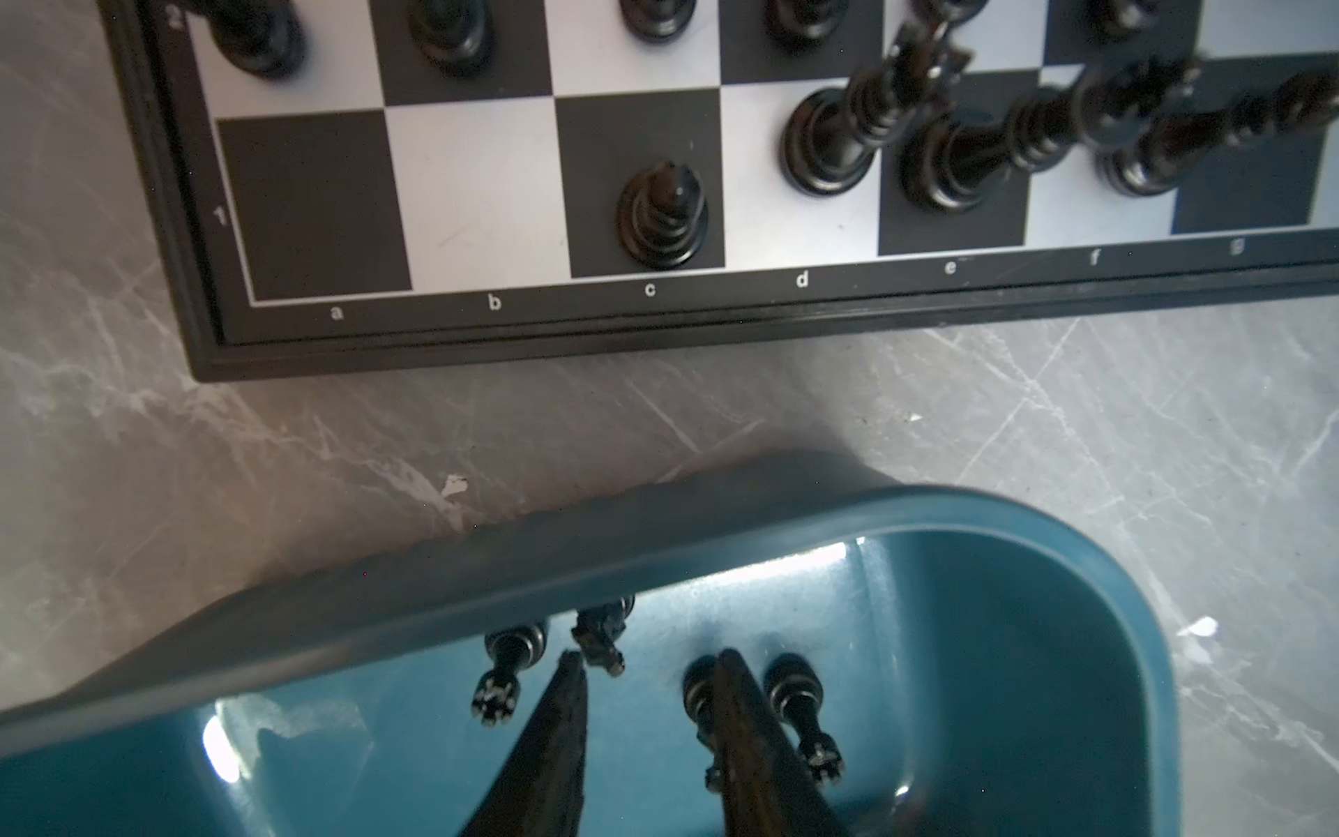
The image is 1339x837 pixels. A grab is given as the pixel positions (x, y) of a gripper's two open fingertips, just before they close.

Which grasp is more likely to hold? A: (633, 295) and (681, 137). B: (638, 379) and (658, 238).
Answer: A

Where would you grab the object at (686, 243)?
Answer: [[581, 177], [741, 261]]

